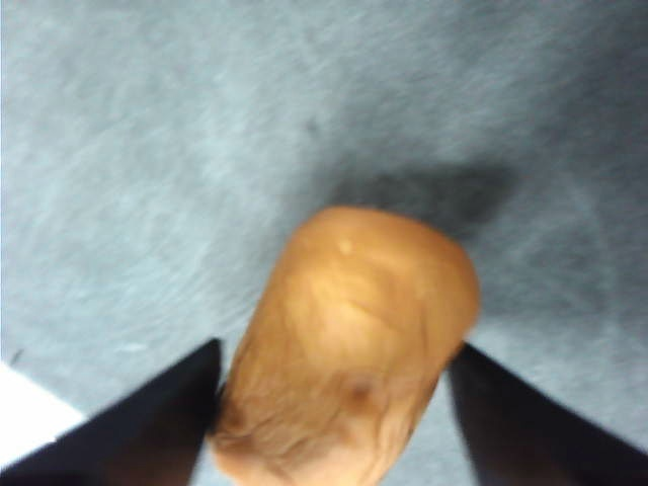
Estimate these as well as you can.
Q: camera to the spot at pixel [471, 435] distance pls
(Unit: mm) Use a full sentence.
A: Seen from the camera, the spot at pixel [471, 435] lies at a depth of 103 millimetres.
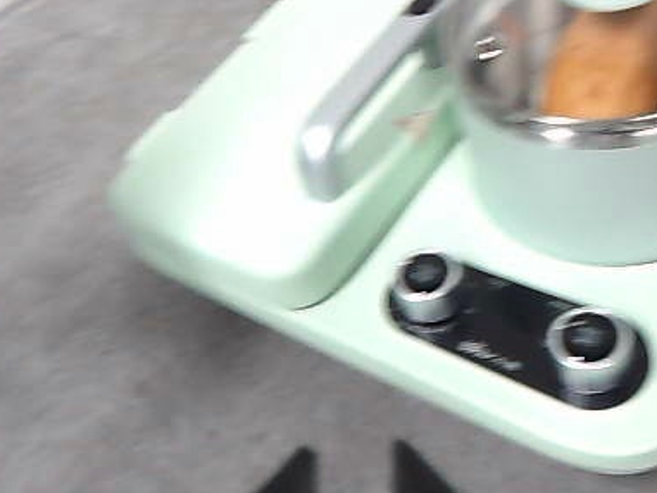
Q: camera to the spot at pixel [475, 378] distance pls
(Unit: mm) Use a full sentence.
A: Seen from the camera, the spot at pixel [475, 378] lies at a depth of 357 millimetres.
